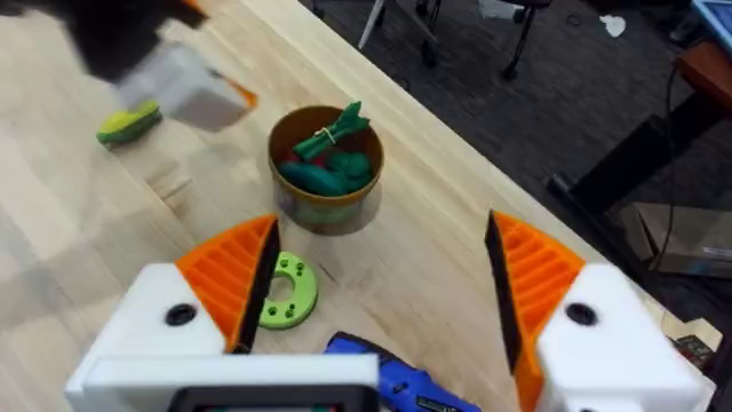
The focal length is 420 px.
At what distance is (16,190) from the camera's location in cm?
51.0

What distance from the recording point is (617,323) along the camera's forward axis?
0.112 metres

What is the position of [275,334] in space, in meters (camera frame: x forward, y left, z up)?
(0.476, 0.109, -0.154)

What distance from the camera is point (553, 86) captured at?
2158mm

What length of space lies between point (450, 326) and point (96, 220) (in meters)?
0.450

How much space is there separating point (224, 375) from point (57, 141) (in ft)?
1.994

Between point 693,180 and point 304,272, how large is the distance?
2.225 metres

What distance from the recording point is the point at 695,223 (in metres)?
1.684

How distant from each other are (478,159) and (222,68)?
17.06 inches

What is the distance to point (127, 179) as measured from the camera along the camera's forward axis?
543mm

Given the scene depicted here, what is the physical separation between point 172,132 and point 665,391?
62.1 cm

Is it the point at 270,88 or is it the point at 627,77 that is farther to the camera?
the point at 627,77

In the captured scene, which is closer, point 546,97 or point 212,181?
point 212,181

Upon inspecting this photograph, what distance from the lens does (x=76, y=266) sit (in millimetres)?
477

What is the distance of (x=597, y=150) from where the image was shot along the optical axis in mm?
1966

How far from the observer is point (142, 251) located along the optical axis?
0.499m

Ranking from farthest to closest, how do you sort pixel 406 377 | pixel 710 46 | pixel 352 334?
pixel 710 46, pixel 352 334, pixel 406 377

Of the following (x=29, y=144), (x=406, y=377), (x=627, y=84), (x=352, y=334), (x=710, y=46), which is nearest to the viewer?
(x=406, y=377)

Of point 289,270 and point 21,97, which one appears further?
point 21,97

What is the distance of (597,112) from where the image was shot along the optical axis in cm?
210.9

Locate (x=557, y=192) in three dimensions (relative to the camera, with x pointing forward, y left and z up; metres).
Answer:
(1.753, -0.780, 0.026)

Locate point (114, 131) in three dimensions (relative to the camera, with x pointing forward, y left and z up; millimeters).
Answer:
(537, 329, 88)

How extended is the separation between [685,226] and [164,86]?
1.980 m
